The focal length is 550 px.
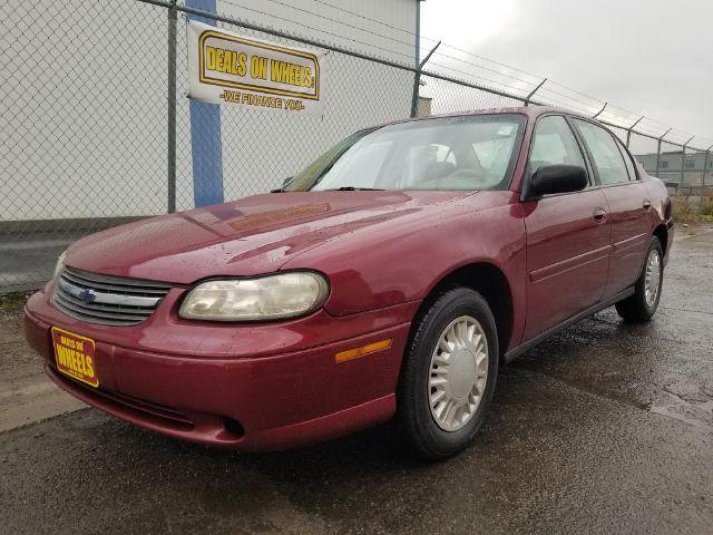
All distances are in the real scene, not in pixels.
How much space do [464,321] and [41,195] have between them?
280 inches

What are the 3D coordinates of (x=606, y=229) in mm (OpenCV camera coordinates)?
(1437, -218, 3186)

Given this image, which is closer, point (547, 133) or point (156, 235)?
point (156, 235)

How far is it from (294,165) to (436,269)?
335 inches

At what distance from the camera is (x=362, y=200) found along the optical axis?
254cm

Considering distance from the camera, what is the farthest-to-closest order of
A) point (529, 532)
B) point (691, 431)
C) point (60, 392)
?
1. point (60, 392)
2. point (691, 431)
3. point (529, 532)

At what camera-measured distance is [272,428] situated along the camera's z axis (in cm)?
169

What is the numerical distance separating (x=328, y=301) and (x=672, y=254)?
24.5ft

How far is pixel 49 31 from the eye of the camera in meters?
7.25

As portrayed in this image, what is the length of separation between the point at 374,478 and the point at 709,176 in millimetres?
18739

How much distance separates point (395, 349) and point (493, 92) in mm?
6062

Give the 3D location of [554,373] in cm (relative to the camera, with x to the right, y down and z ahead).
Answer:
(114, 61, 318)

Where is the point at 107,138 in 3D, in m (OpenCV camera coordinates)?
(-3.61, -1.86, 8.04)

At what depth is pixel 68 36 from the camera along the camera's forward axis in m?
7.43

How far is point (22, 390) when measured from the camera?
2924mm

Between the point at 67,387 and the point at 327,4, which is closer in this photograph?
the point at 67,387

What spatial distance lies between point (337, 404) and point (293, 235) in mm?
603

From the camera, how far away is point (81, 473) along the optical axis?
2148mm

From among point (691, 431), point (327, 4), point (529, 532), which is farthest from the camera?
point (327, 4)

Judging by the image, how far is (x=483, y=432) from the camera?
8.06 feet

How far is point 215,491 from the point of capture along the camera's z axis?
2002mm

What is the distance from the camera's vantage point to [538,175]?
8.42ft
